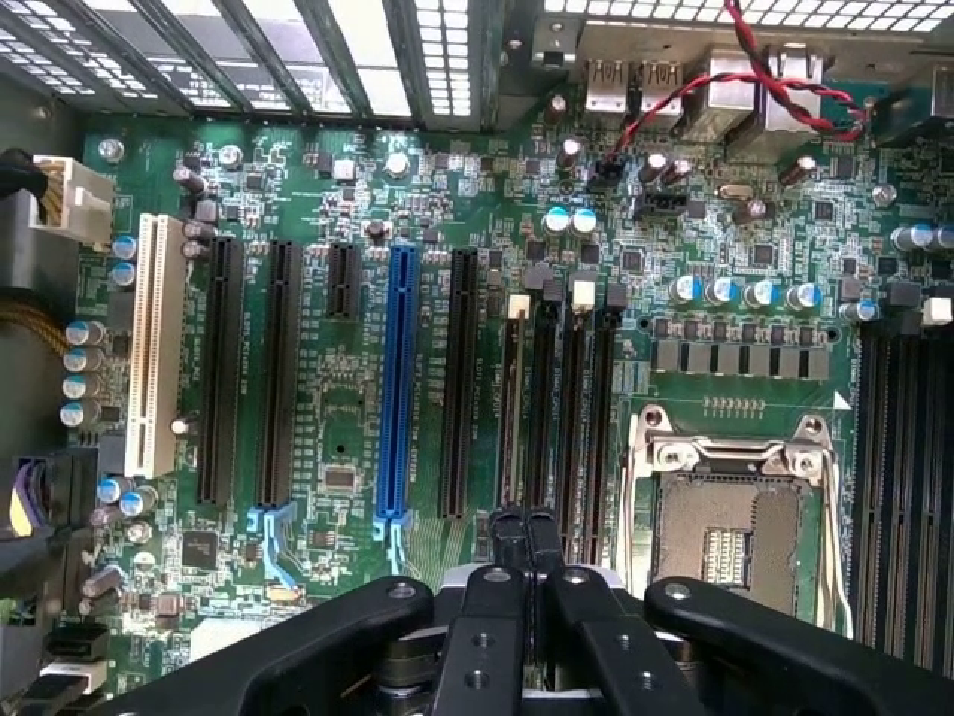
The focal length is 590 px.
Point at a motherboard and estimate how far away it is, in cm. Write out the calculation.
Location: (379, 336)
Edges: (67, 406), (858, 363)
Size in pixels = sqrt((858 - 67)**2 + (406 - 363)**2) = 792 px
Physical size ~ 27.2 cm
Distance = focal length * physical size / size in pixels = 590 * 27.2 / 792 = 20.3 cm
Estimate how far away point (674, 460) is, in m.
0.199
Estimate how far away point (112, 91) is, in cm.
18.8
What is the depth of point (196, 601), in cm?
20.3
